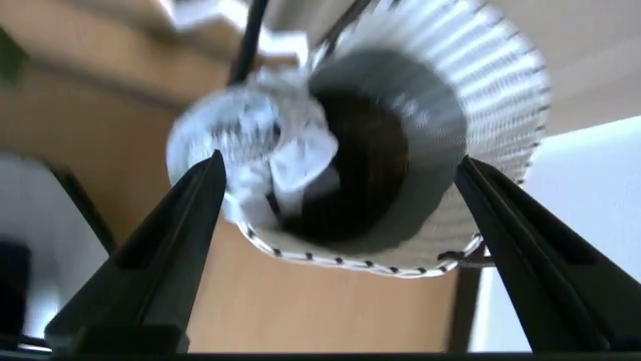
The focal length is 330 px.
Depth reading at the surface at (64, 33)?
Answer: Approx. 65.7 centimeters
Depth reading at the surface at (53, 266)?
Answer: Approx. 44.6 centimeters
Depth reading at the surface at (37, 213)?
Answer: Approx. 44.4 centimeters
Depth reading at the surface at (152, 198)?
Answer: Approx. 71.4 centimeters
